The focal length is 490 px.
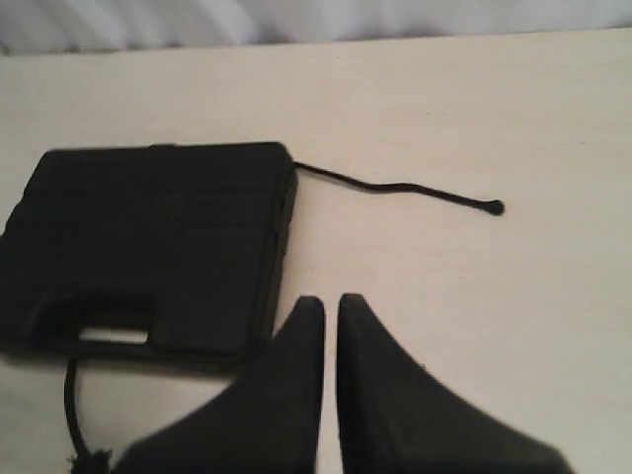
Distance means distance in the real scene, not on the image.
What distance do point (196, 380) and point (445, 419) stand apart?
375mm

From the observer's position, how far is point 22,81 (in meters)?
0.731

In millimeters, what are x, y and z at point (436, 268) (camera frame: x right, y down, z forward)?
(104, 43, 416)

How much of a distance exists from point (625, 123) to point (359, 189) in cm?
25.4

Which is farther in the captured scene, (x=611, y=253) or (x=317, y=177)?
(x=317, y=177)

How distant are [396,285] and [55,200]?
0.333 m

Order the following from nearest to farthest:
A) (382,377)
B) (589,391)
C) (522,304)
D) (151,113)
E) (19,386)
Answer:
(382,377)
(589,391)
(522,304)
(19,386)
(151,113)

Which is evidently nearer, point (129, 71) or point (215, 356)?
point (215, 356)

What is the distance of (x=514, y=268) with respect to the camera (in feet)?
1.318

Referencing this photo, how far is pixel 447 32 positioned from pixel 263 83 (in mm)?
230

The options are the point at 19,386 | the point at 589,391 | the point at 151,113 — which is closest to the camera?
the point at 589,391

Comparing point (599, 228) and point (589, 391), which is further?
point (599, 228)

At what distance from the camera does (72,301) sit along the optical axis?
1.330 ft

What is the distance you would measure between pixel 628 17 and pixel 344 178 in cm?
34.7

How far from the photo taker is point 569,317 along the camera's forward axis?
371 millimetres

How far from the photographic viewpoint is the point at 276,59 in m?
0.630

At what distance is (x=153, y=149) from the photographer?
48.1 centimetres

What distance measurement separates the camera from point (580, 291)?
38.0 cm

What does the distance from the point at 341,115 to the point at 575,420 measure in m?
0.363

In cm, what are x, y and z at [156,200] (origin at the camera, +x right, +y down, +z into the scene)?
(-14.4, -1.5, 44.4)

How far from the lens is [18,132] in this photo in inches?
25.98

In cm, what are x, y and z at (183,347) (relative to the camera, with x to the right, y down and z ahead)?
(-9.8, 9.6, 36.5)

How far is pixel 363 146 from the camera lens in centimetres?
51.3
